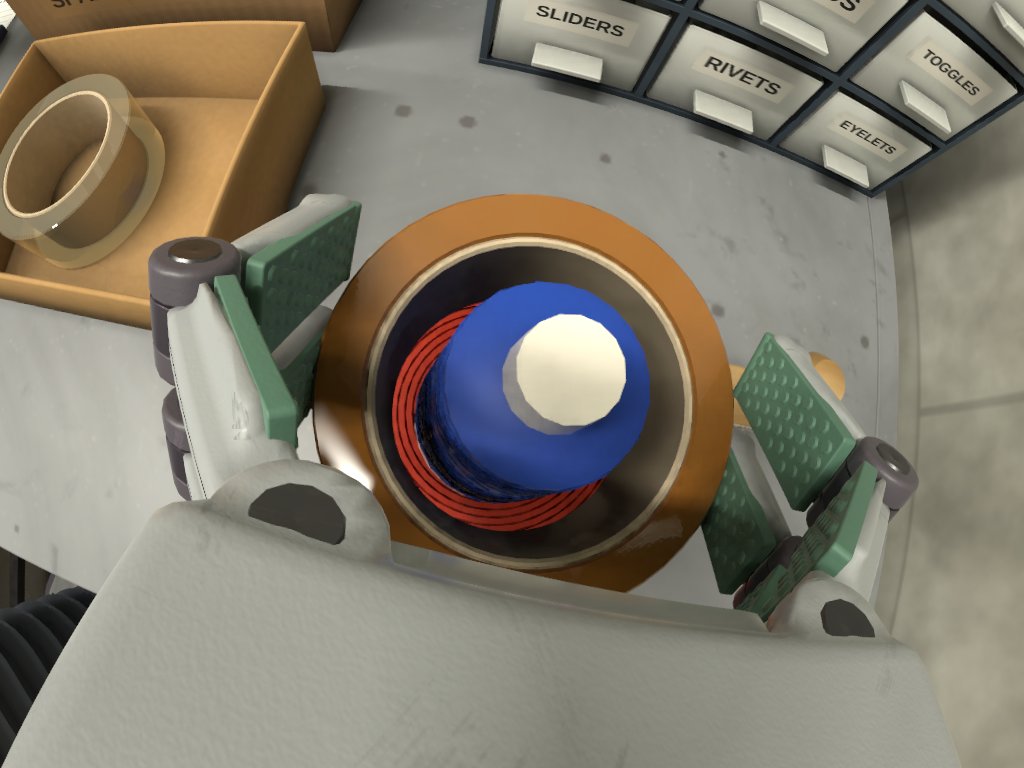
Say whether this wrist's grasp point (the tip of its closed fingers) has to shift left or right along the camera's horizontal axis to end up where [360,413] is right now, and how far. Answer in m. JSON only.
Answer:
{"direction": "left", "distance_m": 0.042}

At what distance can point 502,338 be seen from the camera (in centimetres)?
10.2

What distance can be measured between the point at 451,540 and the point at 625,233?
8.8cm

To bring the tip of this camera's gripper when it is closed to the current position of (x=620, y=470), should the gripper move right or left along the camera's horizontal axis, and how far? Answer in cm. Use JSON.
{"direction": "right", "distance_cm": 2.6}

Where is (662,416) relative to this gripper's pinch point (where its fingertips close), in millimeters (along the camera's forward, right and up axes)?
(11, 34, -15)

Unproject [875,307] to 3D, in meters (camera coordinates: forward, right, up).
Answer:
(0.295, 0.250, 0.053)

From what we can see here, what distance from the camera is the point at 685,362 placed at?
0.128 meters

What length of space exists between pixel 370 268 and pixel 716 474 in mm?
100

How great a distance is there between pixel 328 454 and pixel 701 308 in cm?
10.0

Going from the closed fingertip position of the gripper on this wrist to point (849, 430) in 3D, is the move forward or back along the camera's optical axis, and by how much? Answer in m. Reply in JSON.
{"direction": "back", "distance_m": 0.037}

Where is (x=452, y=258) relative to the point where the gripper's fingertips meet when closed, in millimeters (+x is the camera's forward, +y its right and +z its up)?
(-6, -22, 24)

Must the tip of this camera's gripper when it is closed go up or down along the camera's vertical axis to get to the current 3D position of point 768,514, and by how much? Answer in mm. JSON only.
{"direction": "down", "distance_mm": 37}

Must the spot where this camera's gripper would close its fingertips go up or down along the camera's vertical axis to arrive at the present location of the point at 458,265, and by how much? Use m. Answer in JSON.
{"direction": "up", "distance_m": 0.023}

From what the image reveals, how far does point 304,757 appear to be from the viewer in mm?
22

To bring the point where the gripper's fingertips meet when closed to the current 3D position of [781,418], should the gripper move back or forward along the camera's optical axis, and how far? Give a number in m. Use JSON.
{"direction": "back", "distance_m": 0.020}

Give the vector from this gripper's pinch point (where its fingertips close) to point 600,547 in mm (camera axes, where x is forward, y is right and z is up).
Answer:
(-11, 13, -45)

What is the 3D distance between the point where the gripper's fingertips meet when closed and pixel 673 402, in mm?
37

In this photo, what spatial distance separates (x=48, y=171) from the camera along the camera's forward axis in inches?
8.38

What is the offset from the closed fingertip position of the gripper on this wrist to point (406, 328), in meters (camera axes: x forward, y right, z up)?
(0.008, -0.036, 0.009)

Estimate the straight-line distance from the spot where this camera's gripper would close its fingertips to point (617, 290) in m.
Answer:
0.029
